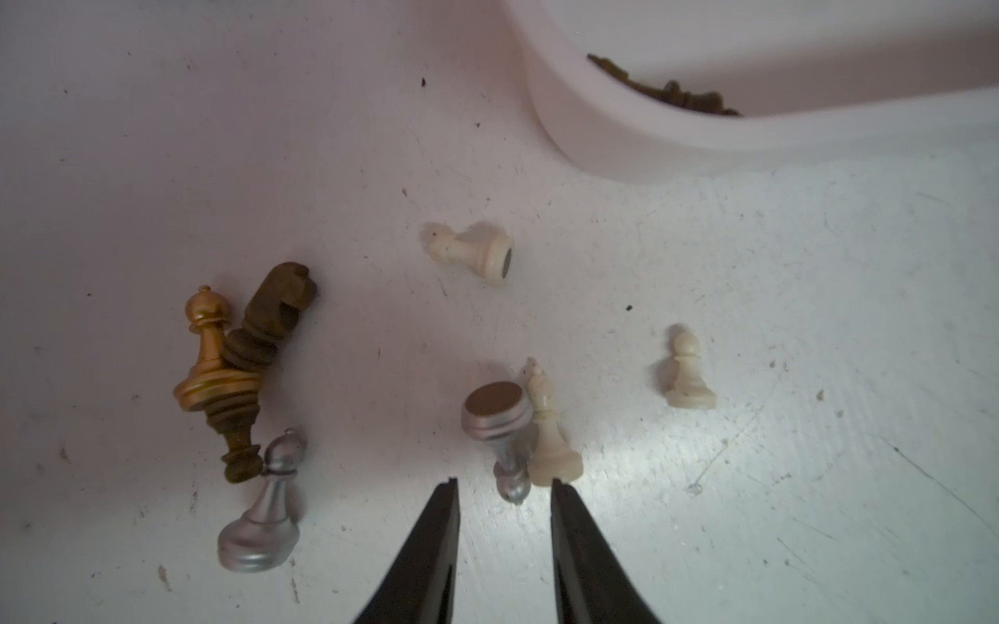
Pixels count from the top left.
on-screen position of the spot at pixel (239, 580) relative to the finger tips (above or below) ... below
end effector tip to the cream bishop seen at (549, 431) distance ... 40 millimetres
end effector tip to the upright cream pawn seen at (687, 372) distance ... 78 millimetres
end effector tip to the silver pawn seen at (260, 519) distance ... 93 millimetres
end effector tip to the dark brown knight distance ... 98 millimetres
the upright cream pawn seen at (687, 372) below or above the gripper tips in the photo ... above
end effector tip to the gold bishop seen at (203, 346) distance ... 118 millimetres
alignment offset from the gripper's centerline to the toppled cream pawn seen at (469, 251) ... left: 11 millimetres / up: 49 millimetres
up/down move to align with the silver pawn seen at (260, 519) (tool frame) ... down: 32 millimetres
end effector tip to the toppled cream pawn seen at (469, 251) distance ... 75 millimetres
